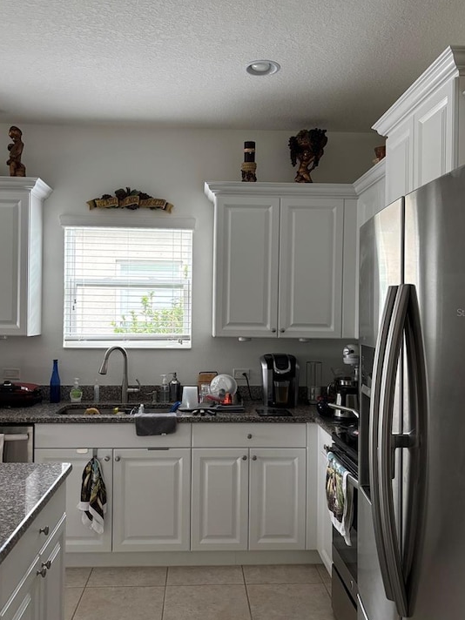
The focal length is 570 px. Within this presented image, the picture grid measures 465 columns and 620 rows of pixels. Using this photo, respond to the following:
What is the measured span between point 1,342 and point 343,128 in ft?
9.13

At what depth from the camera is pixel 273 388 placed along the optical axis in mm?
3707

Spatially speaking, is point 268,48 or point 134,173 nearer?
point 268,48

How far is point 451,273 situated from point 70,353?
126 inches

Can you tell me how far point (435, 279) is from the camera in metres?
1.27

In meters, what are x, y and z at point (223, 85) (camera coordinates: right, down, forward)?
(-0.05, -1.27, 3.23)

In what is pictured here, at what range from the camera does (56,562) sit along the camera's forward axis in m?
2.01

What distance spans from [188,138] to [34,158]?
3.53ft

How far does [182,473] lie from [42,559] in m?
1.62

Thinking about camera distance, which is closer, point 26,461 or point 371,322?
point 371,322

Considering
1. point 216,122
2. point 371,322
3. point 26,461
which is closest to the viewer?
point 371,322

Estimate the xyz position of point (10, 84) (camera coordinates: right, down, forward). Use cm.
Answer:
(-126, -128, 322)

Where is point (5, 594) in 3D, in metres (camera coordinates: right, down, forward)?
(-0.59, 0.74, 1.47)

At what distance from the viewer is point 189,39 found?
267cm

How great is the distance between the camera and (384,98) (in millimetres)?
3424

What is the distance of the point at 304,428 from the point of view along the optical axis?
344cm

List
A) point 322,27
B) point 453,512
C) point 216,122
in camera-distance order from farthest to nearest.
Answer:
point 216,122
point 322,27
point 453,512

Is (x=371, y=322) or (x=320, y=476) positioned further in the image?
(x=320, y=476)

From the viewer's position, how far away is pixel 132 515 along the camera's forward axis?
11.0ft

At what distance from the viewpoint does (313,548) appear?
135 inches

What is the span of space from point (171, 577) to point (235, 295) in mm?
1728

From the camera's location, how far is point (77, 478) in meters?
3.33

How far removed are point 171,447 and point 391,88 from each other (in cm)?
243
